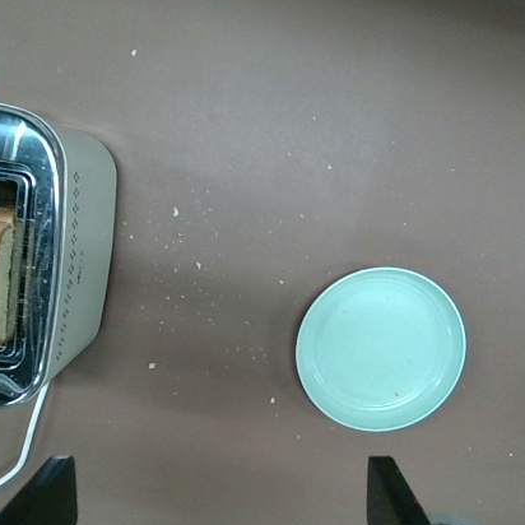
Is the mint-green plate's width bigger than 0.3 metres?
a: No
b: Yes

a

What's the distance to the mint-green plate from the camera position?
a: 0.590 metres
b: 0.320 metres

a

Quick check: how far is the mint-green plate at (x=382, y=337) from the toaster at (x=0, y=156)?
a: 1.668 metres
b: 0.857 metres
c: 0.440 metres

c

